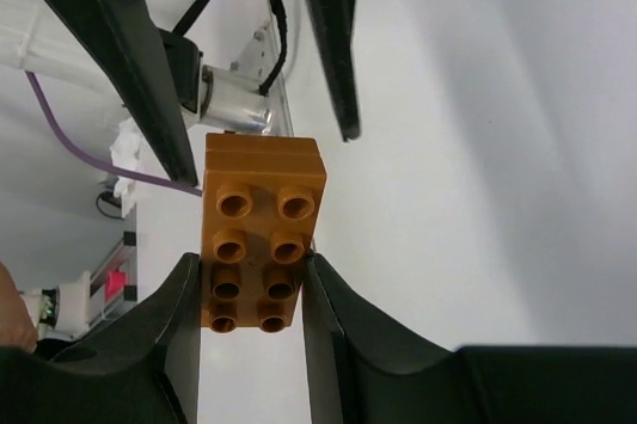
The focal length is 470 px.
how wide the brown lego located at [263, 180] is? 3.0 centimeters
